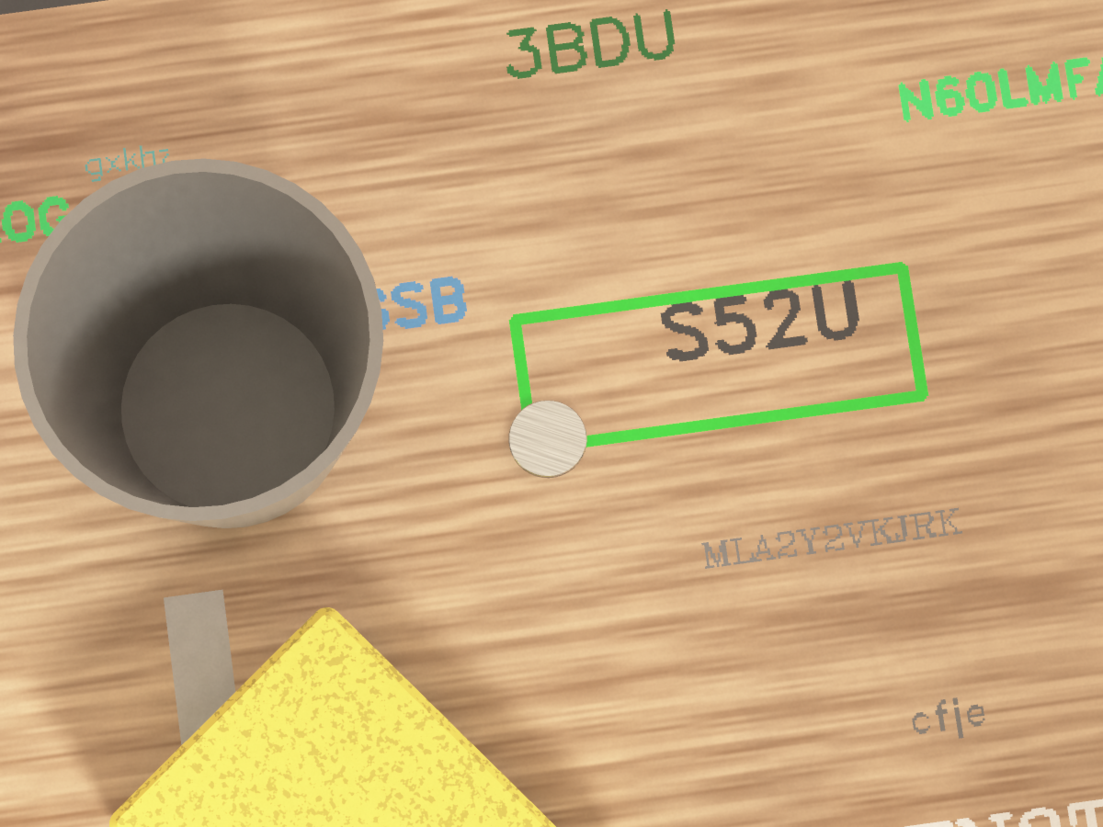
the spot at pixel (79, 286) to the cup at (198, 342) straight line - 2.4 inches
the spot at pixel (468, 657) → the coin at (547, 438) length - 2.2 inches
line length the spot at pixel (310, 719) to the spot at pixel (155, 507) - 2.7 inches
